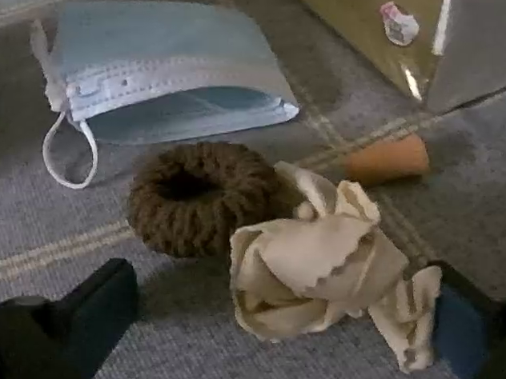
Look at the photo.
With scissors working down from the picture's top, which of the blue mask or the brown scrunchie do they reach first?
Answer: the blue mask
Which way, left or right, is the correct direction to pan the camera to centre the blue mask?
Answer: left
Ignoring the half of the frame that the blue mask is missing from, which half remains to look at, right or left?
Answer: left
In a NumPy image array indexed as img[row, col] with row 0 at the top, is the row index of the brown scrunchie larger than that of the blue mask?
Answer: yes
